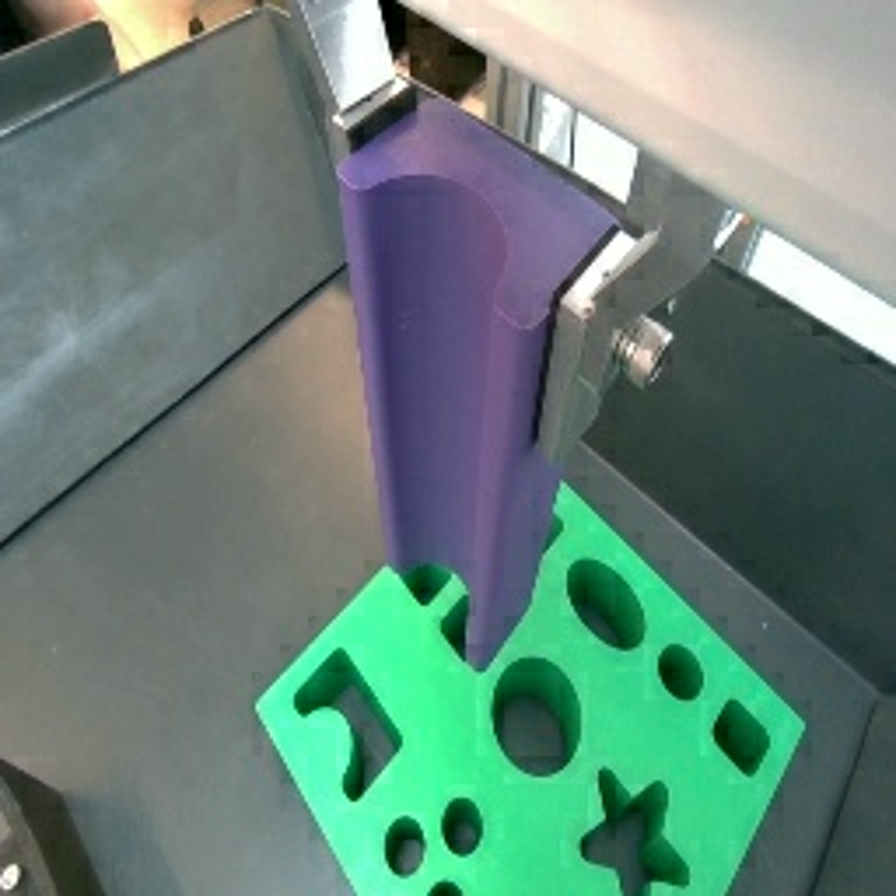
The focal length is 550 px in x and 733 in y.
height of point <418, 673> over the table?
~50 millimeters
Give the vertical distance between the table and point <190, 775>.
~0 millimeters
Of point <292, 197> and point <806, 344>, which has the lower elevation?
point <292, 197>
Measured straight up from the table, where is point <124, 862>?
~0 millimeters
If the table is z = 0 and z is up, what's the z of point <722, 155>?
~334 millimeters
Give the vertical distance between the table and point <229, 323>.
~16 millimeters
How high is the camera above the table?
~372 millimeters
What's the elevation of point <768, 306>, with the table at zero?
~151 millimeters
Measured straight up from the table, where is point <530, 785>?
~50 millimeters
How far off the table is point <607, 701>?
~50 millimeters
